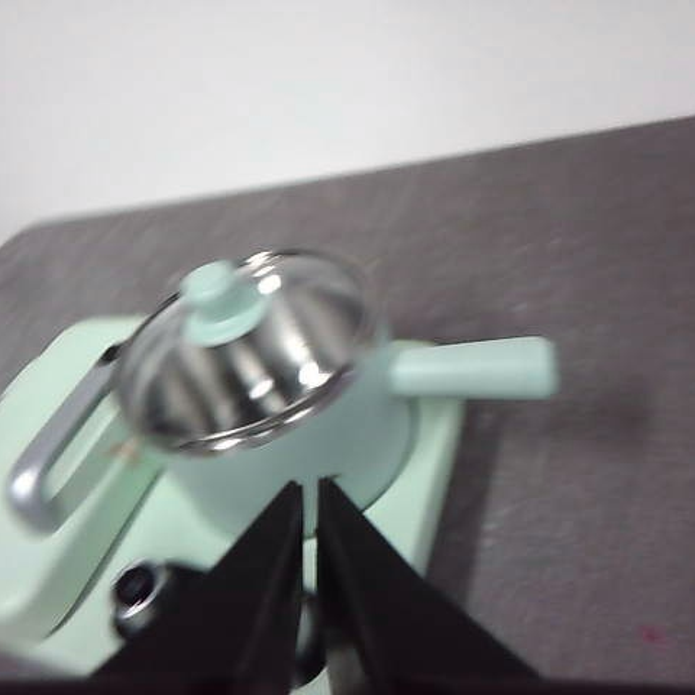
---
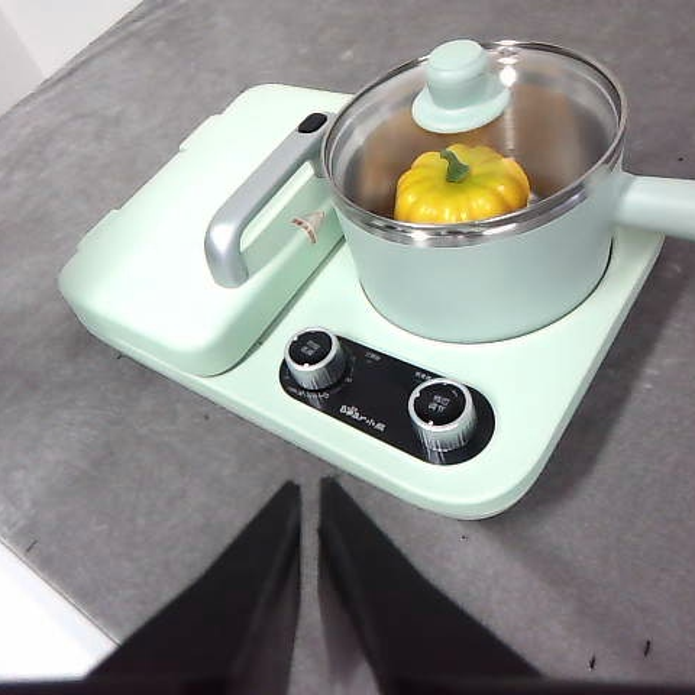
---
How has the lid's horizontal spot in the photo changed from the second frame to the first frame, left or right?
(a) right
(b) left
(b)

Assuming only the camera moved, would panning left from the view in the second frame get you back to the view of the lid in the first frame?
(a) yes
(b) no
(b)

